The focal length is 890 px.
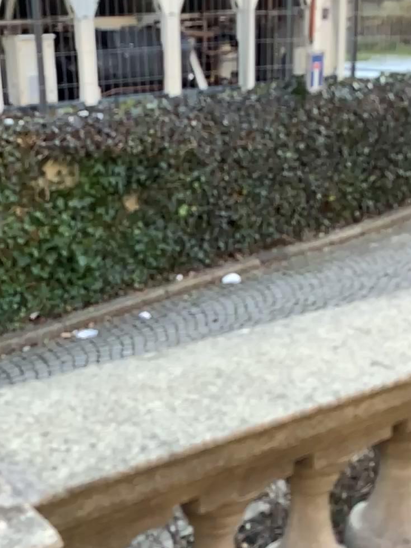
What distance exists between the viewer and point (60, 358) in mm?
1502

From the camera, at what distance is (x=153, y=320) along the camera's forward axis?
1.73 meters

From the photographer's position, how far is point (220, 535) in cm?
154

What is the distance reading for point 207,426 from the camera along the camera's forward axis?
4.16 ft

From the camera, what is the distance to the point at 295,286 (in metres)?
1.94

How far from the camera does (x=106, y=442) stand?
1.19m

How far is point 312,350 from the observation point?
1.57 meters

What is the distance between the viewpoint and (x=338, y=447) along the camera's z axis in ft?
5.17

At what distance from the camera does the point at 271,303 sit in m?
1.84
